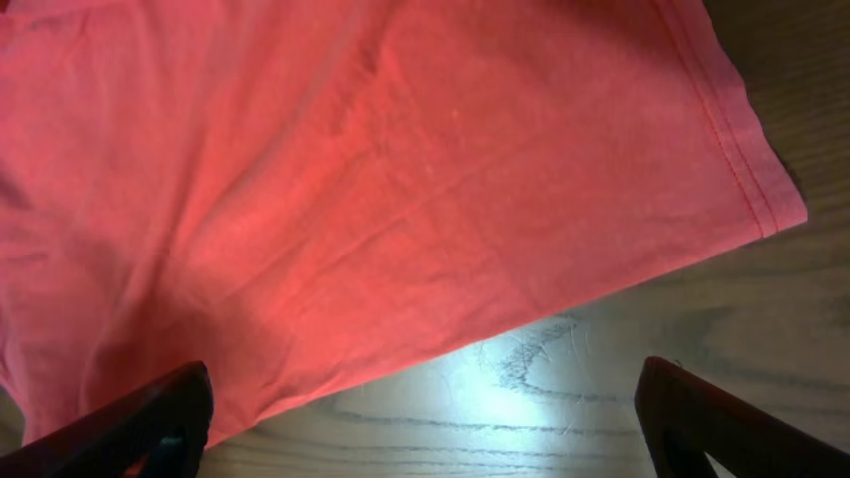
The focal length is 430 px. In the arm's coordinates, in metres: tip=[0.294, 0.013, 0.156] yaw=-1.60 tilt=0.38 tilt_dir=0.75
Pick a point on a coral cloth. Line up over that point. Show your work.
Coral cloth: at (328, 183)
Where the gripper would land: (500, 253)
Offset right in the image ≈ -0.110 m
Offset up in the image ≈ 0.040 m
Image right, in the arm's axes = (cos(yaw), sin(yaw)) = (cos(-1.60), sin(-1.60)) = (-0.029, -1.000)
Image up, in the arm's axes = (-sin(yaw), cos(yaw)) = (1.000, -0.029)
Move = offset right × image right + offset up × image up = -0.110 × (-0.029, -1.000) + 0.040 × (1.000, -0.029) = (0.043, 0.109) m
Goal = tip + move = (0.294, 0.013) + (0.043, 0.109) = (0.337, 0.122) m
Distance to move = √(0.043² + 0.109²) = 0.117 m
Lined up to begin with (within 0.02 m)? 0.117 ≥ 0.02, so no
